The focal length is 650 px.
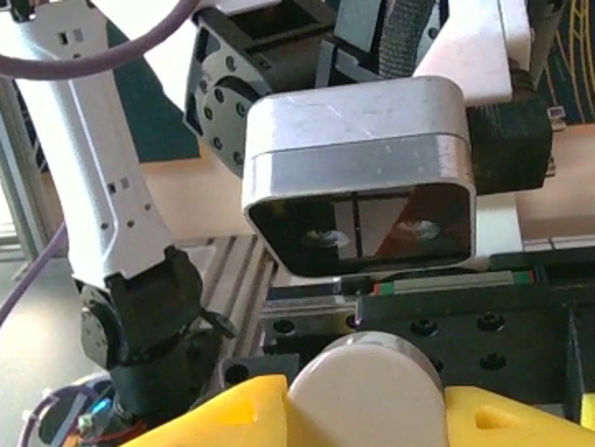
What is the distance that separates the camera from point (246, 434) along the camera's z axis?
0.077 m

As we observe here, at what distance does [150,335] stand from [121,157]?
13.6 centimetres

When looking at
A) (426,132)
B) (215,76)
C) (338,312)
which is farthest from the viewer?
(215,76)

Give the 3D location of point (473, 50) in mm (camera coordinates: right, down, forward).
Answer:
(36, -35, 128)

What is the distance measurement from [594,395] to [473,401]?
0.069 meters

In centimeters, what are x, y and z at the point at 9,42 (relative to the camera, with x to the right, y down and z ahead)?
(-18.0, -11.4, 41.7)

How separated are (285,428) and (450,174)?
0.168ft

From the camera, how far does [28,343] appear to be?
2.331ft

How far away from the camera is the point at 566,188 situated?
2.571 ft

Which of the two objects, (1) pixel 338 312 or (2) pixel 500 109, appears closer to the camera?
(2) pixel 500 109

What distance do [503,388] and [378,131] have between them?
0.295 ft

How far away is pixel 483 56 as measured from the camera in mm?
126

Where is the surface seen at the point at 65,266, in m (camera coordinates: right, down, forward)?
(-0.292, 0.053, 0.858)

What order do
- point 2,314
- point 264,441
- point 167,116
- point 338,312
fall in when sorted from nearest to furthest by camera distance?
point 264,441
point 338,312
point 2,314
point 167,116

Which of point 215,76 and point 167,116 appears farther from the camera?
point 167,116

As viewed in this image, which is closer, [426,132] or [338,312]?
[426,132]

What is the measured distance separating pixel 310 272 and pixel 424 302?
34 millimetres

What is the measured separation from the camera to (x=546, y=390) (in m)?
0.168

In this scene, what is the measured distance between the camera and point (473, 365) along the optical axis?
164 mm

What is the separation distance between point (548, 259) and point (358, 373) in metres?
0.098

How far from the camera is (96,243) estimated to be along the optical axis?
47.3 centimetres

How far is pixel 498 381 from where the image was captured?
6.58 inches

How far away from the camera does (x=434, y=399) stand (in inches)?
3.27
